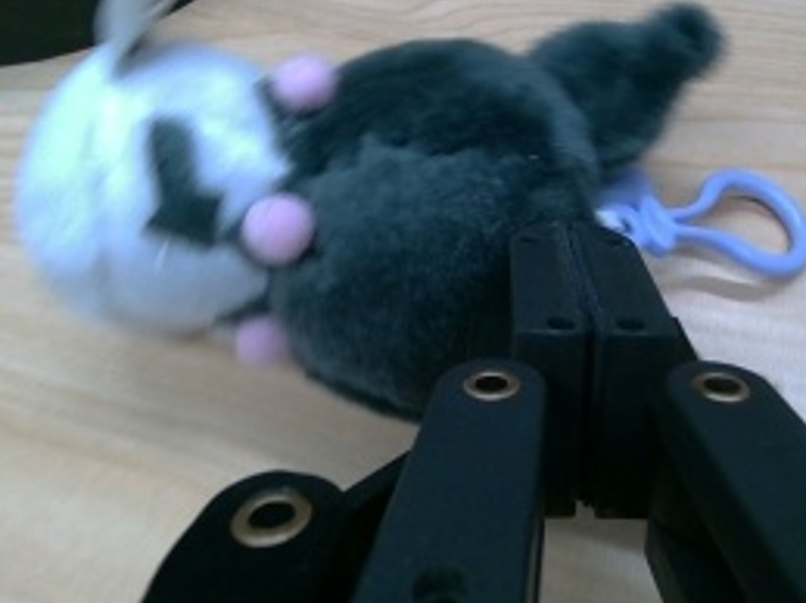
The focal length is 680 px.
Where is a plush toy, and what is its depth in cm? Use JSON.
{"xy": [297, 203], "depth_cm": 11.4}
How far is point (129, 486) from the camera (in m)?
0.12
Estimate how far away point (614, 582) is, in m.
0.11
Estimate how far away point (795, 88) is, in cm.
17.7
